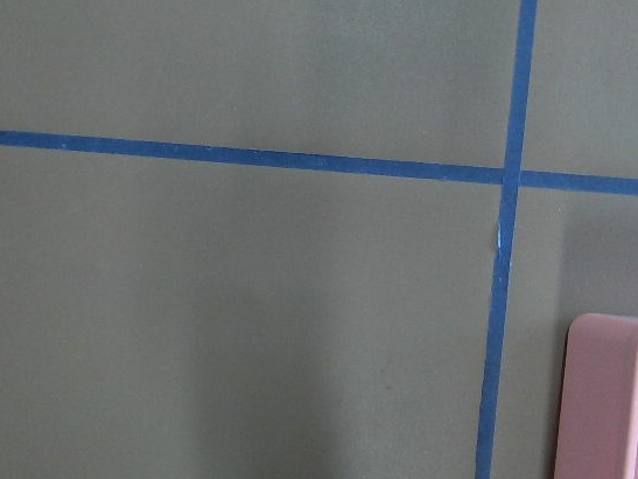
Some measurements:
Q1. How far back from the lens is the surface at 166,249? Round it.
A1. It's roughly 35 centimeters from the lens.

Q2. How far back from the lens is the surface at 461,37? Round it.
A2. It's roughly 34 centimeters from the lens.

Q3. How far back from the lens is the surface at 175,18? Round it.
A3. It's roughly 35 centimeters from the lens.

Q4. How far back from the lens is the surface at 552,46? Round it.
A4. It's roughly 34 centimeters from the lens.

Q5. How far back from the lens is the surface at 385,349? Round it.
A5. It's roughly 34 centimeters from the lens.

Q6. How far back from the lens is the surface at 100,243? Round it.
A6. It's roughly 36 centimeters from the lens.

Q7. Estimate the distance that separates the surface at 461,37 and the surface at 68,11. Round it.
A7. Straight line: 26 centimeters.

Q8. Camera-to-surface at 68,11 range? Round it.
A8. The surface at 68,11 sits about 36 centimeters away.

